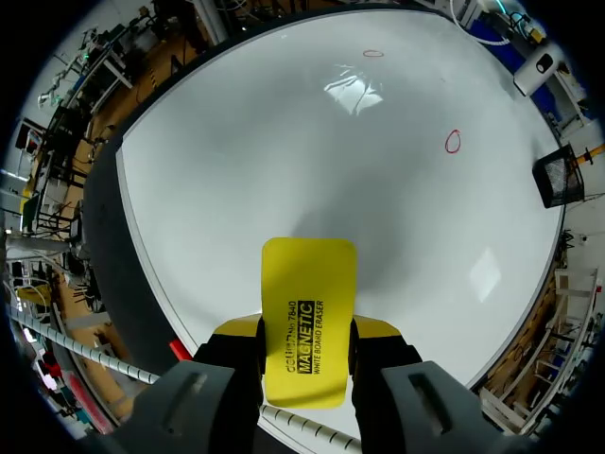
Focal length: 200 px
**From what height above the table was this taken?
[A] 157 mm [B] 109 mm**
A

